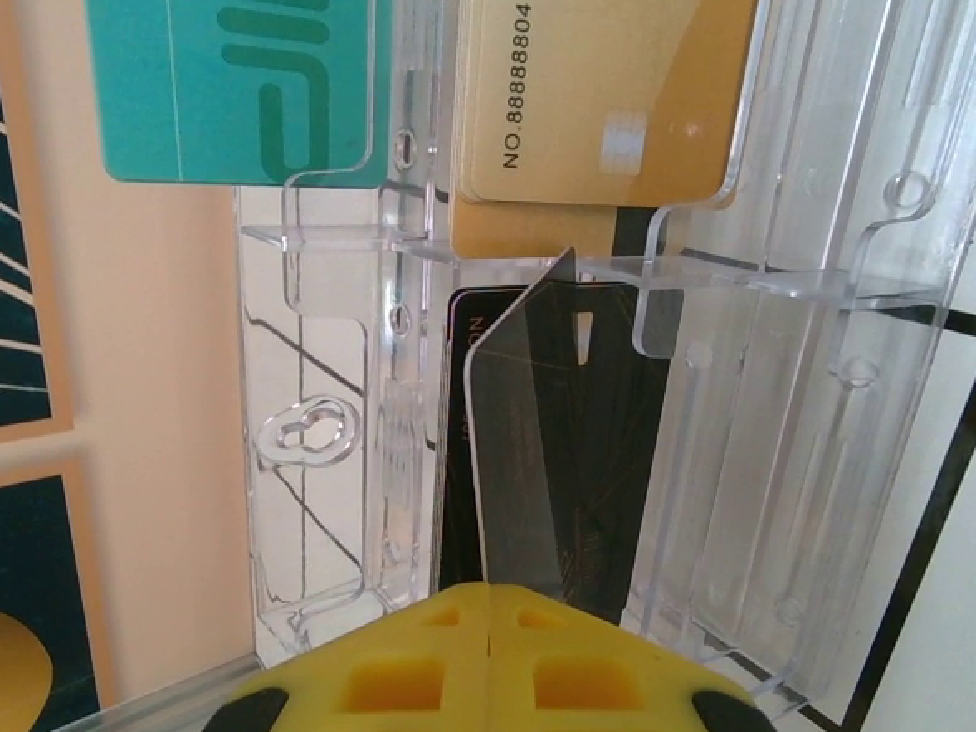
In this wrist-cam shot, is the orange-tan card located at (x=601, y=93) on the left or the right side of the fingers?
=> right
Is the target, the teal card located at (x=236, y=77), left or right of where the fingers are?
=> left
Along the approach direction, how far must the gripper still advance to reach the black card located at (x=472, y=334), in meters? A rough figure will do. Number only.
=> 0.04
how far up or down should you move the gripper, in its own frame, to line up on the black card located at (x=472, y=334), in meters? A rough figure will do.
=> 0.03 up
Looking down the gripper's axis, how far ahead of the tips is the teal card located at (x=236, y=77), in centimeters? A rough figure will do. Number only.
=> 7
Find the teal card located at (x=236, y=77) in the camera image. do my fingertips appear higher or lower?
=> Lower
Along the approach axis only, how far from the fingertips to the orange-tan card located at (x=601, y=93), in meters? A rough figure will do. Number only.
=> 0.05
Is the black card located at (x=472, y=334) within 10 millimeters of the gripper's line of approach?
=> No
